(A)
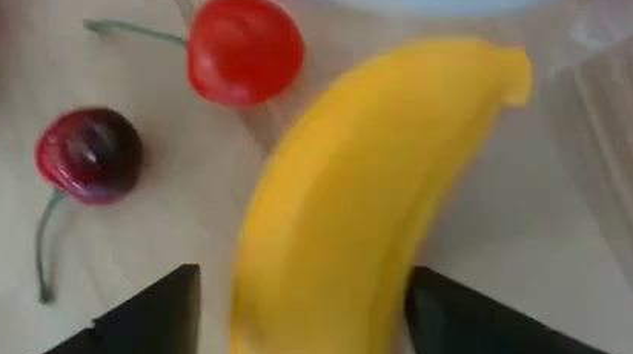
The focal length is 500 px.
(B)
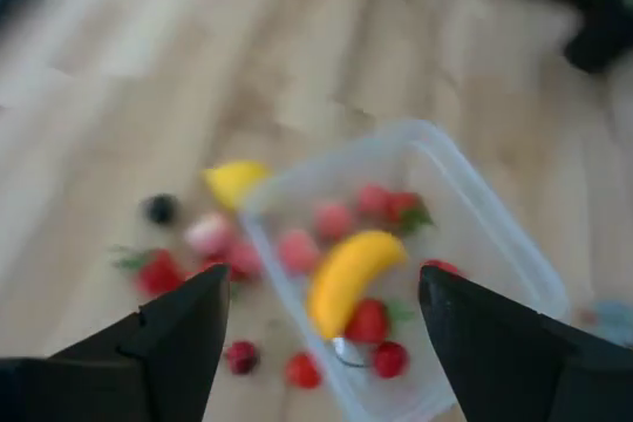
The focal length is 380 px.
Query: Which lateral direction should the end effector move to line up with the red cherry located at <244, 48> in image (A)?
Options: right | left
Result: left
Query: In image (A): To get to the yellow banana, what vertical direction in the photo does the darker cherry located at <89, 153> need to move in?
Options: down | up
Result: down
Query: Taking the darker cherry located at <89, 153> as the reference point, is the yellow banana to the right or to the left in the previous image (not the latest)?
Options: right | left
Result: right
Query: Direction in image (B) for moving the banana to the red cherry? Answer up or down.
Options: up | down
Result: down
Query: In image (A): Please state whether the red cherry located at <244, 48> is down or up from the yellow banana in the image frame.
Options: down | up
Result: up
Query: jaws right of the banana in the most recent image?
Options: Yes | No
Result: No
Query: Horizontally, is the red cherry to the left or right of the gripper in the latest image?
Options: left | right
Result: right
